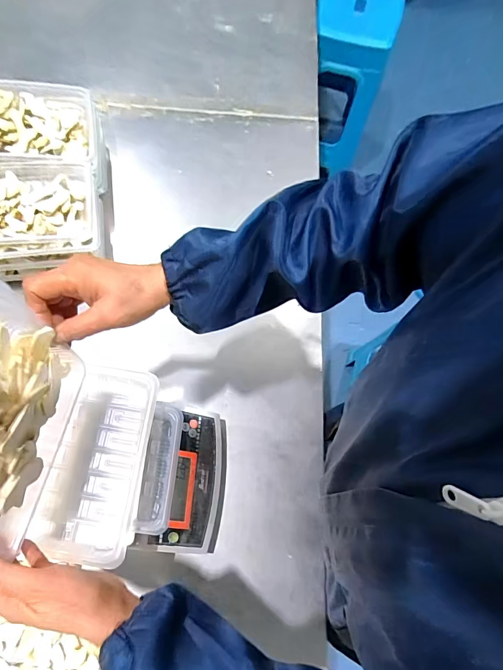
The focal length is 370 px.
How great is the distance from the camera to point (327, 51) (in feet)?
4.49

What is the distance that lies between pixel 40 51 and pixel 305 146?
21.33 inches

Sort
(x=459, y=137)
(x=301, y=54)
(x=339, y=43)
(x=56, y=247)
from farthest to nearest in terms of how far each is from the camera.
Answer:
(x=339, y=43) → (x=301, y=54) → (x=56, y=247) → (x=459, y=137)

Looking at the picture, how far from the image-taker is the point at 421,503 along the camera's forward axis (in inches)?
8.13

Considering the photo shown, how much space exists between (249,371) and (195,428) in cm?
14.8

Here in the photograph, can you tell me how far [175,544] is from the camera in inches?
15.77

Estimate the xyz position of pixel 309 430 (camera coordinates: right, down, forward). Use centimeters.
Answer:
(8.2, 15.6, 55.3)

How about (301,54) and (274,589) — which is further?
(301,54)

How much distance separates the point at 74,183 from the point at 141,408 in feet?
1.28

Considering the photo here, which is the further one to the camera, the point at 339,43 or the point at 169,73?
the point at 339,43

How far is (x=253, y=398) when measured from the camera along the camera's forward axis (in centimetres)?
56.7

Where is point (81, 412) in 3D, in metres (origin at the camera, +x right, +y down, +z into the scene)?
(-0.201, 0.096, 0.395)

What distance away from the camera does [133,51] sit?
0.81 meters

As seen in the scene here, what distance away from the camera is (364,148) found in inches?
73.29

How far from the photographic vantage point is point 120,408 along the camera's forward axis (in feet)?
1.32

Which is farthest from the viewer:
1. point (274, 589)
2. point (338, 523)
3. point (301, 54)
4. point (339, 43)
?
point (339, 43)

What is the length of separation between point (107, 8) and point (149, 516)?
936 millimetres

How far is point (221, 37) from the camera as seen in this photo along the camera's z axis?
0.89 m

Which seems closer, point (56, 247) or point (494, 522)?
point (494, 522)

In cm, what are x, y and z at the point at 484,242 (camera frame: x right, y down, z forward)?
(13.0, -4.4, 25.9)

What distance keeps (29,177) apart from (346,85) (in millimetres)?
1588

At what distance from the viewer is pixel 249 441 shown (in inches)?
20.95

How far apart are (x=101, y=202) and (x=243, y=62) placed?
0.41 meters
